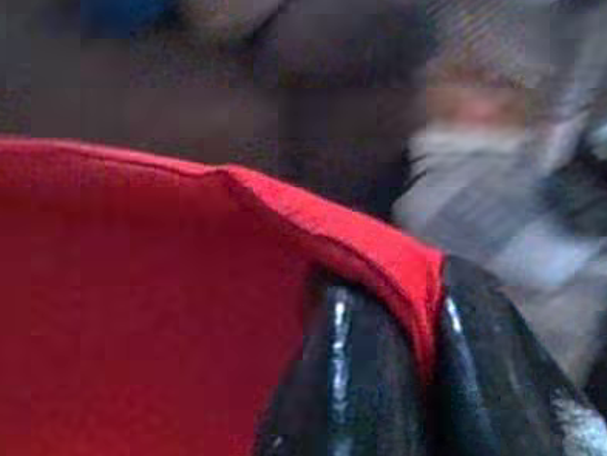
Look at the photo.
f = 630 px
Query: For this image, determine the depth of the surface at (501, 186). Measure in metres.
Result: Approximately 0.812 metres.
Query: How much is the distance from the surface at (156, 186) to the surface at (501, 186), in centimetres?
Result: Approximately 76.4 centimetres.
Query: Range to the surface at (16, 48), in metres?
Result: Around 0.969 metres.
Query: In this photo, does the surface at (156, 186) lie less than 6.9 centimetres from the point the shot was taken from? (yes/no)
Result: no
